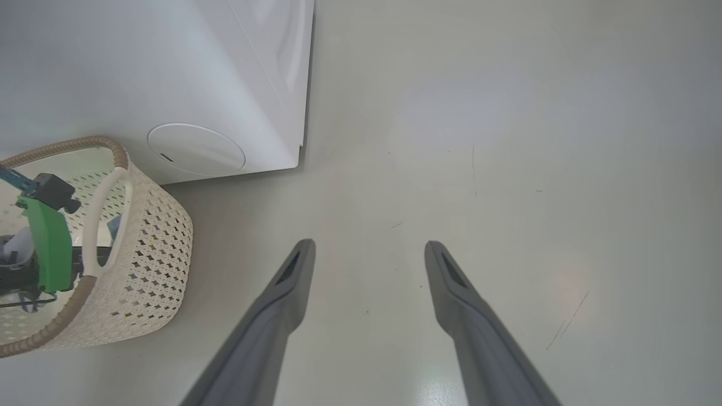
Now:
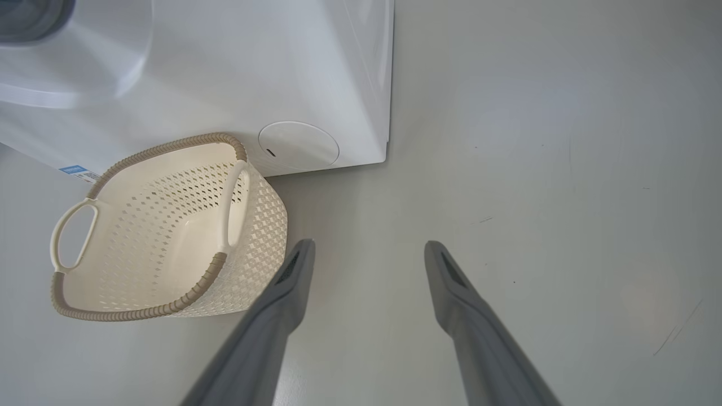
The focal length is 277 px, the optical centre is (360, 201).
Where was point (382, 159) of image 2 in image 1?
[295, 164]
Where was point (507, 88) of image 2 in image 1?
[416, 94]
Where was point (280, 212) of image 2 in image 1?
[182, 223]
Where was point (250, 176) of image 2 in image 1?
[133, 185]
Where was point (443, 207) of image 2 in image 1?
[354, 212]
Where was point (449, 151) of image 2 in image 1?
[361, 156]
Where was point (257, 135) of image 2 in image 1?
[146, 138]
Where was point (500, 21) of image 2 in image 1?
[412, 30]
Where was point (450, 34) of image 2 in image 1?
[367, 40]
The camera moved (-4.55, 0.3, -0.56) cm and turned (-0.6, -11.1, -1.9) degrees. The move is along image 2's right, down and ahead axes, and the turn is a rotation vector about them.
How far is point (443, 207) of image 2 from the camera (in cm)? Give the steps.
In image 1: (354, 212)
Lens distortion: small
Corrected for the turn = (354, 212) rotated by (0.6, 11.1, 1.9) degrees = (408, 210)
Disparity in x = 408 - 443 = -35 px
Pixels from centre = 408 - 360 = 48 px
Depth = (focal length * move right - pixels from centre * move ahead) / disparity = (277 * (-4.55) - 48 * (-0.56)) / (-35) = (-1260.35 - (-26.88)) / (-35) = -1233.47 / (-35) = 35.2 cm
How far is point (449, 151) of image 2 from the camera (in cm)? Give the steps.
In image 1: (361, 156)
Lens distortion: small
Corrected for the turn = (361, 156) rotated by (0.6, 11.1, 1.9) degrees = (417, 153)
Disparity in x = 417 - 449 = -32 px
Pixels from centre = 417 - 360 = 57 px
Depth = (focal length * move right - pixels from centre * move ahead) / disparity = (277 * (-4.55) - 57 * (-0.56)) / (-32) = (-1260.35 - (-31.92)) / (-32) = -1228.43 / (-32) = 38.4 cm
